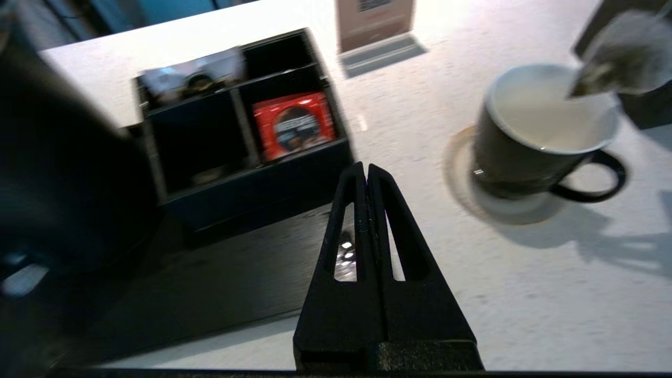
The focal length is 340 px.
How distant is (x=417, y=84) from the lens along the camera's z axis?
0.40 meters

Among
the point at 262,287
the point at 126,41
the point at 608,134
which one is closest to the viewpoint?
the point at 608,134

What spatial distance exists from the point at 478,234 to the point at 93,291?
344mm

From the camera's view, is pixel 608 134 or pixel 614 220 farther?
pixel 614 220

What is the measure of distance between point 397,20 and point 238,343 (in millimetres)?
407

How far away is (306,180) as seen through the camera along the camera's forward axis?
313mm

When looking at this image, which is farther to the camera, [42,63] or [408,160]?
[408,160]

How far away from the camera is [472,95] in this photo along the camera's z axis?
0.39 meters

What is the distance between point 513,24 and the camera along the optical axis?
1.460 feet

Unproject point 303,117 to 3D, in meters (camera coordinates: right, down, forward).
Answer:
(-0.032, -0.068, 0.318)

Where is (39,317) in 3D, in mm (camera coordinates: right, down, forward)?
(-253, 108, 285)

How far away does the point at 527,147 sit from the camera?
235 mm

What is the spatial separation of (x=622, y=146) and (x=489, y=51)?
0.18m

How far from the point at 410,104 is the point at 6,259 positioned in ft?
1.30

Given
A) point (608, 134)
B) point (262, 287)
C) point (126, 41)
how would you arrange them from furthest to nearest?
point (126, 41) → point (262, 287) → point (608, 134)

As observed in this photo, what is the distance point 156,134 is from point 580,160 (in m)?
0.35

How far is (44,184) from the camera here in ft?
0.80

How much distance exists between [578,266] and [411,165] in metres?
0.17

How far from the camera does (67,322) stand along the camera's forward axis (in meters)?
0.28

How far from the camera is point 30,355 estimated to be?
270 mm

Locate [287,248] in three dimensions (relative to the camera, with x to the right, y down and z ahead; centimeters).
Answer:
(-4.5, 5.1, 30.5)

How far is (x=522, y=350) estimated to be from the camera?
256 mm
